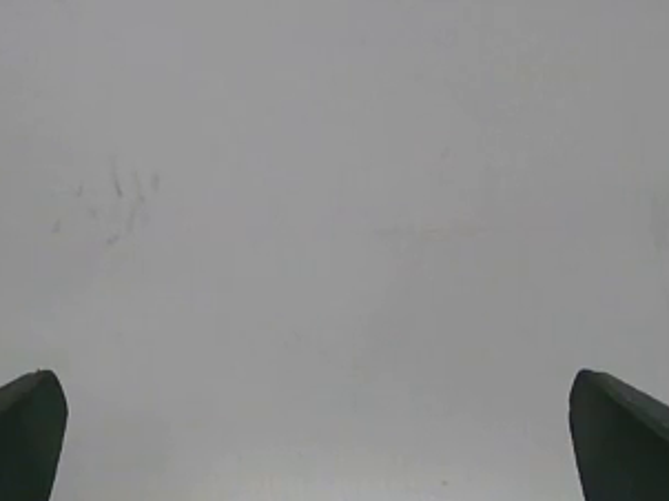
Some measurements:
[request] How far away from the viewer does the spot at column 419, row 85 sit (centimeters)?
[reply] Looks like 52.6 cm.
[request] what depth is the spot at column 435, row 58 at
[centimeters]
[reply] Looks like 53.4 cm.
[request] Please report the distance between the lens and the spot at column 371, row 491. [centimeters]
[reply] 44.5 cm, roughly.
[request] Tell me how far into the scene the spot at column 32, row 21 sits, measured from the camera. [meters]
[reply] Depth: 0.471 m.
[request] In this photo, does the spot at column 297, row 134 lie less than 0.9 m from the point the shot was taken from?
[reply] yes
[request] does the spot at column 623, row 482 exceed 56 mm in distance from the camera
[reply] yes
